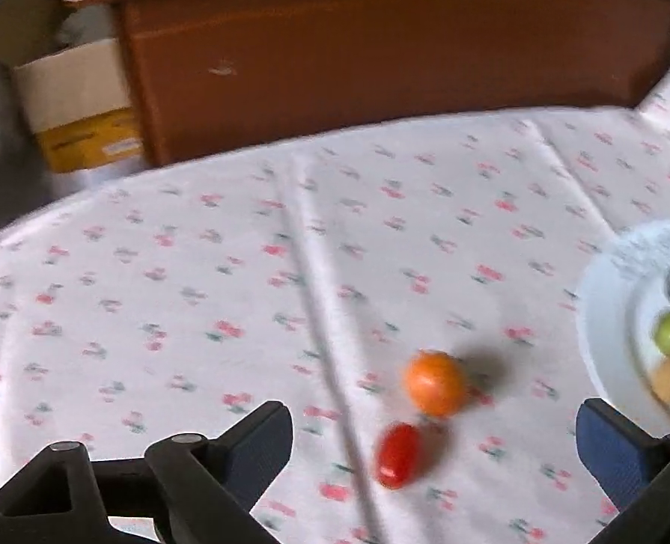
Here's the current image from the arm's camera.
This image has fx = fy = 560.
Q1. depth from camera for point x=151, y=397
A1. 11.2 inches

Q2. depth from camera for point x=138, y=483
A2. 3.6 inches

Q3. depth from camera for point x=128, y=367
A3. 11.7 inches

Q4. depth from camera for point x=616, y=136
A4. 16.3 inches

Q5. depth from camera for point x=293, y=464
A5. 10.0 inches

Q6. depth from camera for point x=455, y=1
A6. 14.1 inches

